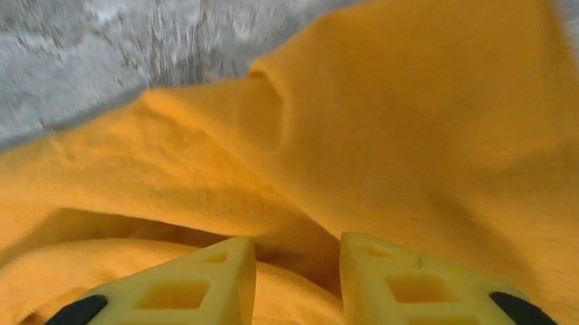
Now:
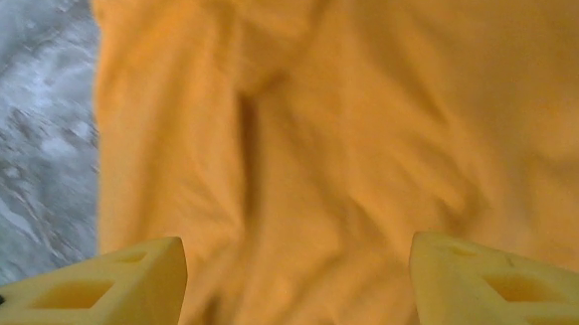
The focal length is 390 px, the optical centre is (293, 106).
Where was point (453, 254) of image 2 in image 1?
on the gripper
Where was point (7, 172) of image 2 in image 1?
out of view
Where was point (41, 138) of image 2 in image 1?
out of view
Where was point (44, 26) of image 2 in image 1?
out of view
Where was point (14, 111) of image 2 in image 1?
out of view
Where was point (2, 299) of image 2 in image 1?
on the gripper
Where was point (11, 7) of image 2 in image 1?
out of view
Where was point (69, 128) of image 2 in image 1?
out of view
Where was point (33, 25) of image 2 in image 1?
out of view
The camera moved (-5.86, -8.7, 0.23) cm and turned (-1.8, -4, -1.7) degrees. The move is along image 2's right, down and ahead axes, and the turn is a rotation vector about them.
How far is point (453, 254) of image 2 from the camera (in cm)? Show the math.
Same point in image 1: it moves with the camera, so can't triangulate
Depth by eye ≈ 7.8 cm
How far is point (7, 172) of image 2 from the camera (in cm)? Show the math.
Same point in image 1: out of view, so can't triangulate
Depth by eye ≈ 29.5 cm
